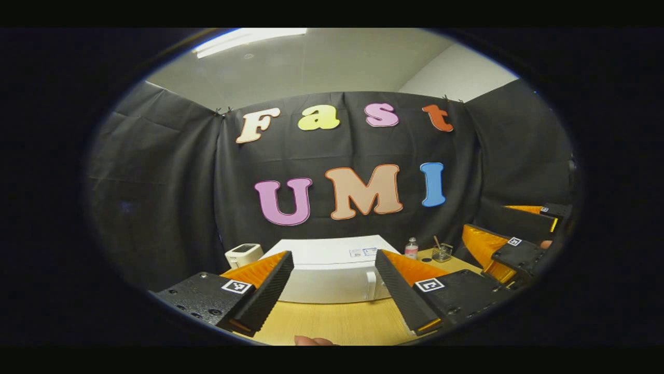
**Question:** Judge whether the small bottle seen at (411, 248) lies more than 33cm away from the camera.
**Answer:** yep

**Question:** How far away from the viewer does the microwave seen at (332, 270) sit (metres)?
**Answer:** 0.396m

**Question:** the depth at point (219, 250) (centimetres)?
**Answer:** 73.6cm

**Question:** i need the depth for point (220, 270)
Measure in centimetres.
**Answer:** 71.5cm

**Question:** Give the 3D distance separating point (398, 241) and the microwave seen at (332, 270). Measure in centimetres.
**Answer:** 48.5cm

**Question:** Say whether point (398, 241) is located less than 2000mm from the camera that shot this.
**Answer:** yep

